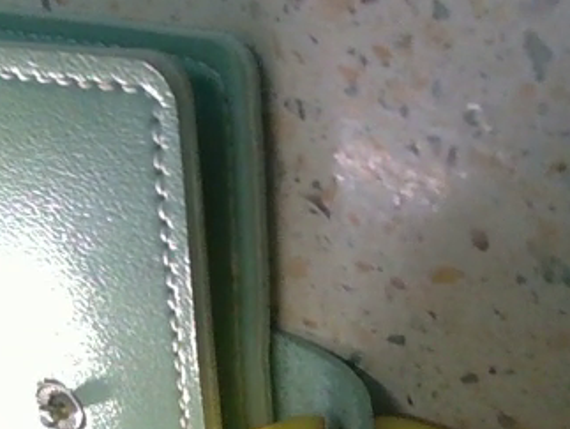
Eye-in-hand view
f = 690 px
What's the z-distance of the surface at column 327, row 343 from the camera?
9.4 centimetres

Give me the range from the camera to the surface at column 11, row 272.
9.8 centimetres

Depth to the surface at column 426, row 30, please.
6.9 centimetres

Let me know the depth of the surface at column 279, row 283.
9.5 centimetres

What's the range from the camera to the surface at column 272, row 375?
9.9 centimetres

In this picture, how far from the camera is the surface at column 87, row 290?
9.1 centimetres

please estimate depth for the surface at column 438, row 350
8.3 centimetres

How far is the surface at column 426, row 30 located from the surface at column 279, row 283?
4.1 centimetres

